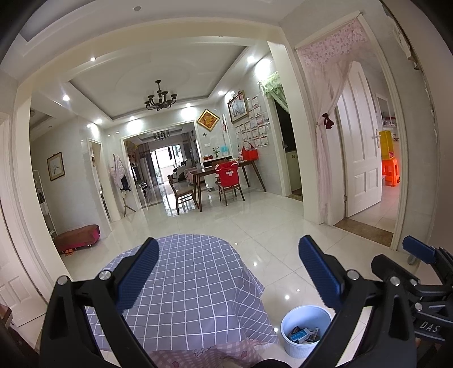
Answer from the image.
will need to grip the red cover at (227,170), how wide is it
In inches, please. Leave out the unit.
Answer:
12.9
Compute the depth of the red cover at (227,170) in camera coordinates. In inches, please. Leave out the unit.
Answer:
118.1
From where this photo was taken, how far away is the grey checked cloth in inches? Leave out the unit.
Answer:
13.2
For the log: distance between the red cover at (227,170) and the grey checked cloth at (198,299) in inches? Leave out the unit.
Answer:
107.4
